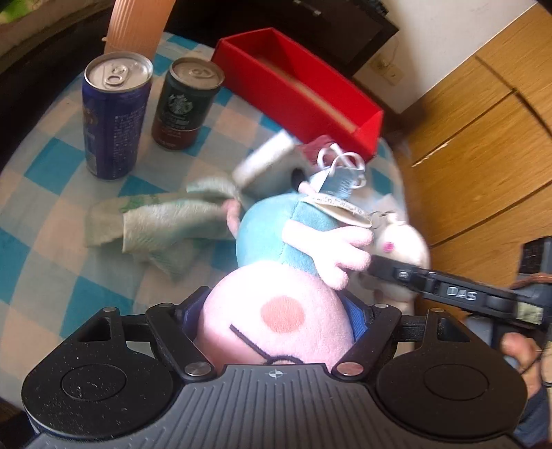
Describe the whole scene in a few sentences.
A black gripper reaches over a table covered with a blue-and-white checked cloth, with a plush toy in pink and pale blue right in front of it. Two drink cans, an open red box, a pale greenish cloth and assorted small items are spread around the table. Wooden panelling and part of another black mechanical device can be seen on the right.
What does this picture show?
It shows a black gripper at a pink and pale blue plush toy on a cluttered table with cans, a red box and a checked cloth.
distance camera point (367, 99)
422 mm
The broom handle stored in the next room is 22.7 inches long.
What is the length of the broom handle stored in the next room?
22.7 inches
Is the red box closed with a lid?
No, it's open.
